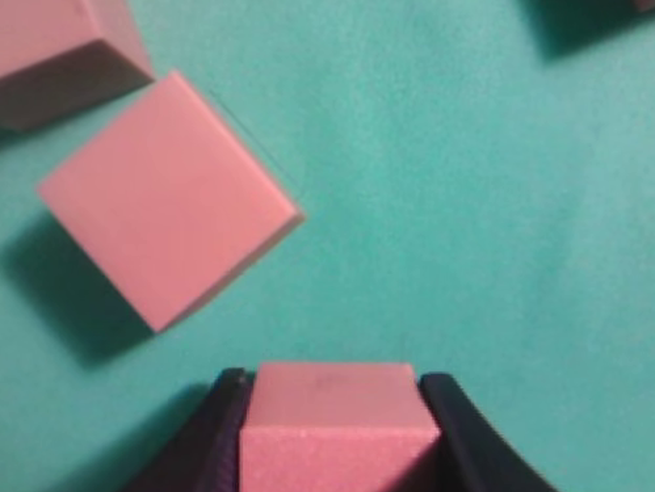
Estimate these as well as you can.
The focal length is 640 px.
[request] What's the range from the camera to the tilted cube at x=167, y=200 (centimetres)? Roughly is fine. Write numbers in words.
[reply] ten centimetres
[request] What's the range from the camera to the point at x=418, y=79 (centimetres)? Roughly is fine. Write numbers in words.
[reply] thirteen centimetres
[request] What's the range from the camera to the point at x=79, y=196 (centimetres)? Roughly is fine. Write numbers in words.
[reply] ten centimetres
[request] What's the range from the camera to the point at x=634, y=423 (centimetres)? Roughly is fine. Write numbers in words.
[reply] thirteen centimetres
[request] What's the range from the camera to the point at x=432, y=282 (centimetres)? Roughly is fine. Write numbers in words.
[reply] thirteen centimetres
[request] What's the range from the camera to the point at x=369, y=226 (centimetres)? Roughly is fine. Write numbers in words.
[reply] thirteen centimetres
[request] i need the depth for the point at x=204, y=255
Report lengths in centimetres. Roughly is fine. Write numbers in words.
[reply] ten centimetres
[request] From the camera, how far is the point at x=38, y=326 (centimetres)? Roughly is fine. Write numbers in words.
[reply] thirteen centimetres
